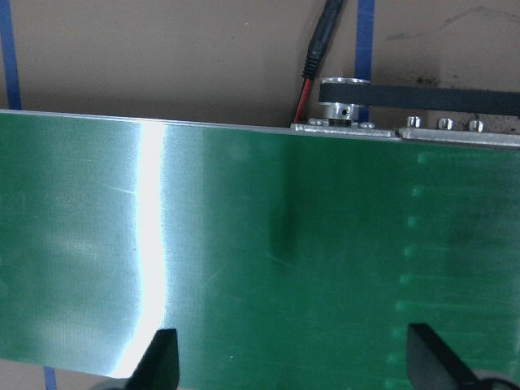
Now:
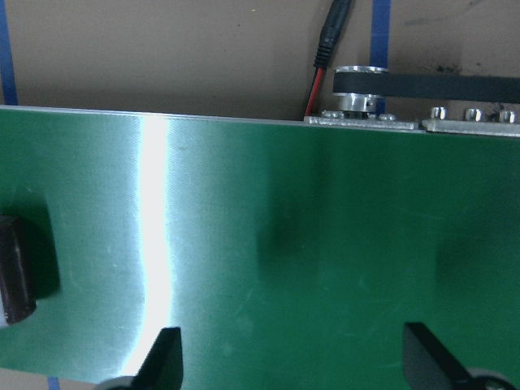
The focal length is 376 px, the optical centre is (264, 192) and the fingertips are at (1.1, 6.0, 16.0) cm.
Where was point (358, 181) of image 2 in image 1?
[341, 184]
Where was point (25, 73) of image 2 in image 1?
[29, 79]
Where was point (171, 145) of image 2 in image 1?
[168, 150]
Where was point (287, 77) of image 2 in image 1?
[277, 86]
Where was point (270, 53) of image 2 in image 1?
[262, 64]
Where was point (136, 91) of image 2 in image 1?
[135, 97]
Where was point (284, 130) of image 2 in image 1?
[272, 136]
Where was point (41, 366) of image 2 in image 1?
[38, 357]
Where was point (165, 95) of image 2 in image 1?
[162, 102]
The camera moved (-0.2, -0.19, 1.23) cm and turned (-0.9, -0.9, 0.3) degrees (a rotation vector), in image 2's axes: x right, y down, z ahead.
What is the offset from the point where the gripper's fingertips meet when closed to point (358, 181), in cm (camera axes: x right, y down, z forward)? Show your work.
In image 1: (341, 184)
Lens distortion: small
Without the rotation = (341, 184) rotated by (0.9, 0.9, -0.3) degrees = (347, 178)
Shift in x = 347 - 358 = -11 px
Pixels from centre = 347 - 264 = 83 px
Depth = (focal length * move right - pixels from centre * move ahead) / shift = (376 * (-0.2) - 83 * 1.23) / (-11) = (-75.2 - 102.09) / (-11) = -177.29 / (-11) = 16.1 cm
Right of the camera = (x - centre x) * depth / focal length = (358 - 264) * 16.1 / 376 = 4.0 cm
Down from the camera = (y - centre y) * depth / focal length = (181 - 192) * 16.1 / 376 = -0.5 cm
Offset = (right, down, depth) - fingertips = (4.0, -0.5, 16.1) - (1.1, 6.0, 16.0) = (2.9, -6.5, 0.1) cm
Is that point where the fingertips would close? no
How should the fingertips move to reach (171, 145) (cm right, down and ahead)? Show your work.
In image 1: (168, 150)
Lens distortion: small
Without the rotation = (168, 150) rotated by (0.9, 0.9, -0.3) degrees = (174, 145)
Shift in x = 174 - 171 = 3 px, too small to triangulate
Estimated depth: about 17.6 cm
Right of the camera = (x - centre x) * depth / focal length = (171 - 264) * 17.6 / 376 = -4.4 cm
Down from the camera = (y - centre y) * depth / focal length = (145 - 192) * 17.6 / 376 = -2.2 cm
Offset = (right, down, depth) - fingertips = (-4.4, -2.2, 17.6) - (1.1, 6.0, 16.0) = (-5.5, -8.2, 1.6) cm
Is that point where the fingertips would close? no
